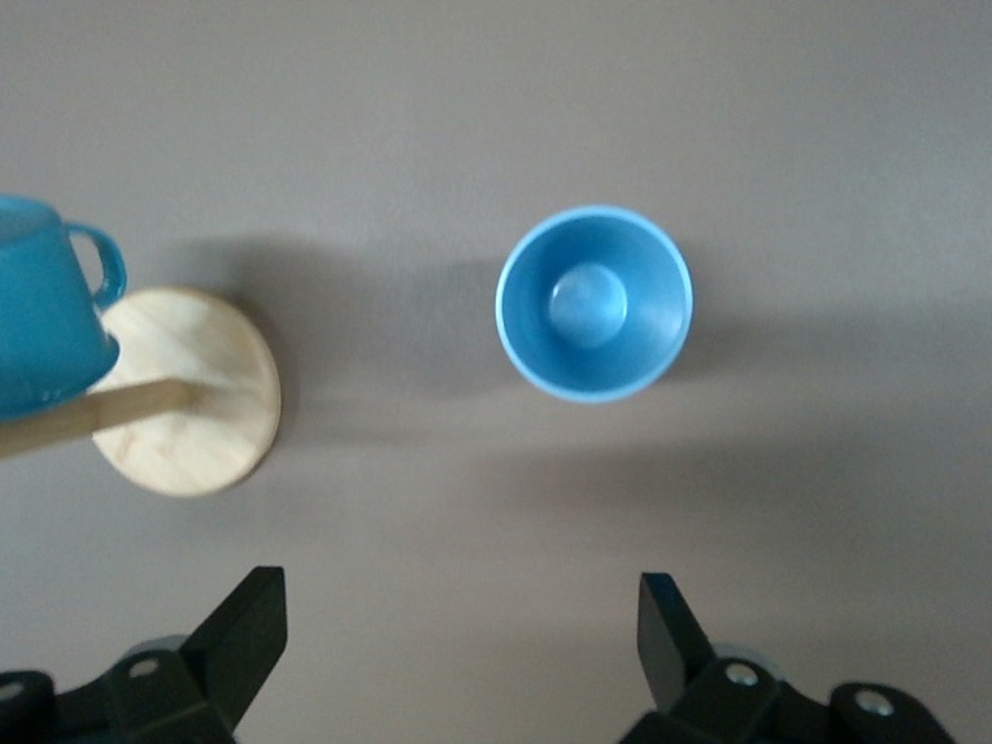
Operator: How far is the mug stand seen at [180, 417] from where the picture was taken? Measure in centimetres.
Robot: 37cm
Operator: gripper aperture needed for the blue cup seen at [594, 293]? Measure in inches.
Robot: 3in
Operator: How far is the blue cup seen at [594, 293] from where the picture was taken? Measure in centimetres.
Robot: 34cm
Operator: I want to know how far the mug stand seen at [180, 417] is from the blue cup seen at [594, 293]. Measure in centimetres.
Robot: 26cm
